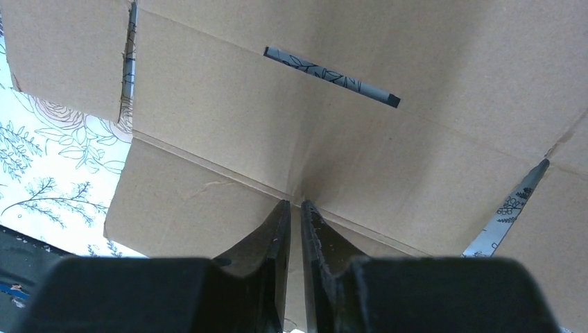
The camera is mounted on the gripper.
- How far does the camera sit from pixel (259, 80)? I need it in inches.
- Looks like 5.3 inches.
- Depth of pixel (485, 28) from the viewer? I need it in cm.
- Roughly 11.0 centimeters.
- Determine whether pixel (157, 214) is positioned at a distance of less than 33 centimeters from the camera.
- yes
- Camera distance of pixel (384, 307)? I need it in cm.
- Roughly 3.1 centimeters from the viewpoint.
